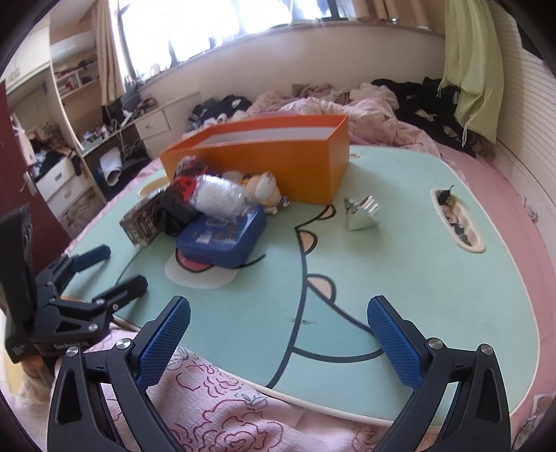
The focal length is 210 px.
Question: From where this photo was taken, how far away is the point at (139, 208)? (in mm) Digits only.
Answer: 187

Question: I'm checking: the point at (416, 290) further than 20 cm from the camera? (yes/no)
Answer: No.

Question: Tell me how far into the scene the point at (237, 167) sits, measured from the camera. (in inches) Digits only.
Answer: 8.5

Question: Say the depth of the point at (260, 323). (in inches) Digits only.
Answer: 4.9

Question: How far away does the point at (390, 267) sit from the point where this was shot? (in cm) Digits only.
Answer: 13.8

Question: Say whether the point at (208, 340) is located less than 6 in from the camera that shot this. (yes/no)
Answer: Yes.

